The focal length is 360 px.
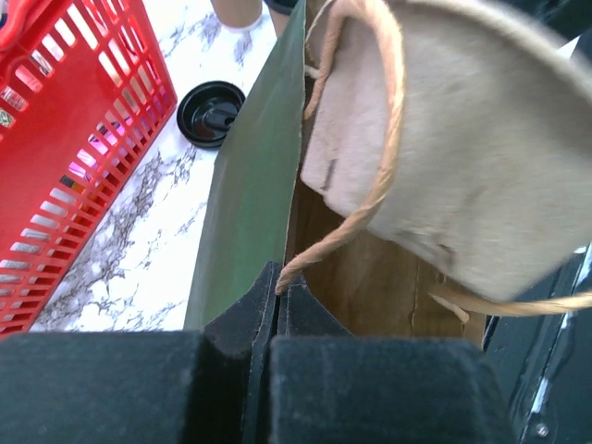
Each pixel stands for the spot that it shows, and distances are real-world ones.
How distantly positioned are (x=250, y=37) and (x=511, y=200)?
1.686 ft

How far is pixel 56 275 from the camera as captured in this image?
410 mm

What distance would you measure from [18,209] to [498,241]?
14.62 inches

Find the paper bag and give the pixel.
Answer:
(248, 184)

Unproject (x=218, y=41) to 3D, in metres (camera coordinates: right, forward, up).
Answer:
(-0.113, 0.511, 0.263)

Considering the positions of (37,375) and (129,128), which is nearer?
(37,375)

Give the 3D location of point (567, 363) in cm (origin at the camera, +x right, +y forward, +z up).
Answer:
(28.6, 38.1, -14.5)

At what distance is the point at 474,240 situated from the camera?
9.3cm

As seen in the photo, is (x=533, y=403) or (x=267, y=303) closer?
(x=267, y=303)

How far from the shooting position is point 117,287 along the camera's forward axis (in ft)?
1.40

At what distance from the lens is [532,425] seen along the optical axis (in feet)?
1.21

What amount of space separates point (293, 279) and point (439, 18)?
0.08 metres

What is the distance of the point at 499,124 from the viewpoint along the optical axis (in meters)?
0.08

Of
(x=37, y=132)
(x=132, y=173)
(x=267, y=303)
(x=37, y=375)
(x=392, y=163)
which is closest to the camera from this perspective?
(x=37, y=375)

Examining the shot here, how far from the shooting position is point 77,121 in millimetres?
328

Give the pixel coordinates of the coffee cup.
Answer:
(242, 11)

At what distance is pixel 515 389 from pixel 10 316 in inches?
21.14

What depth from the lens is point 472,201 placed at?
0.290 ft

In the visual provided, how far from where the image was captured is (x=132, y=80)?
372mm
